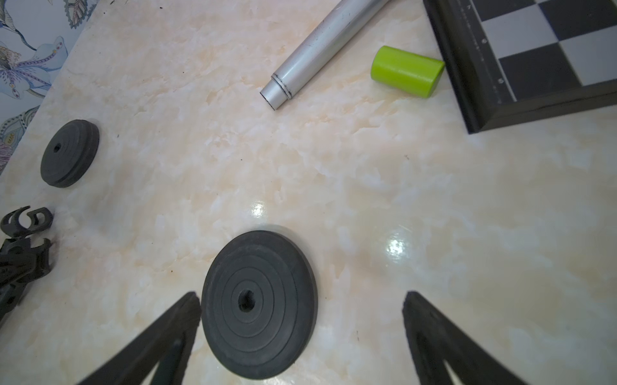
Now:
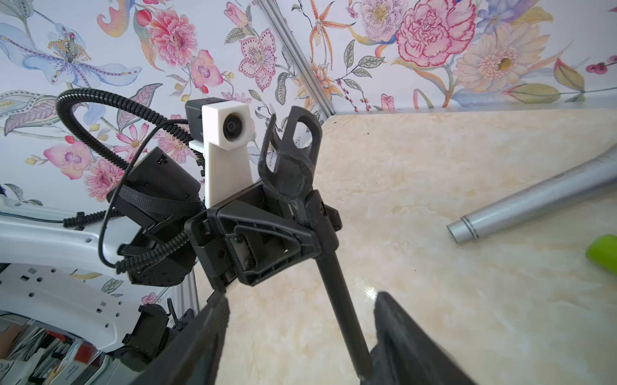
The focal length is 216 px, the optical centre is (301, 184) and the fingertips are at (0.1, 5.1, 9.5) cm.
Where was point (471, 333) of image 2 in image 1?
[299, 197]
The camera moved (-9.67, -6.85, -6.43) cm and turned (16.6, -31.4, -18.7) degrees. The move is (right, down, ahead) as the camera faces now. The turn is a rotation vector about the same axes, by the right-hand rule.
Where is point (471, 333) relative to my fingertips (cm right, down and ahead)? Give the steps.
Match in image 1: (299, 197)
Lens distortion: small
Corrected for the turn = (299, 197) rotated by (-16.6, 31.4, 18.7) degrees = (415, 292)
Shift in x = 415 - 471 = -56 px
Pixels from centre = 415 - 301 = 114 px
Depth = (focal length * move right - pixels from centre * move ahead) / shift = (216 * (-9.67) - 114 * (-6.43)) / (-56) = (-2088.72 - (-733.02)) / (-56) = -1355.7 / (-56) = 24.2 cm
Right of the camera ≈ 19.1 cm
Down from the camera ≈ 15.5 cm
From the fingertips = (right, down, depth) - fingertips = (19.1, 15.5, 24.2) - (0.1, 5.1, 9.5) = (19.0, 10.4, 14.7) cm
Would the fingertips close on that exact spot? no
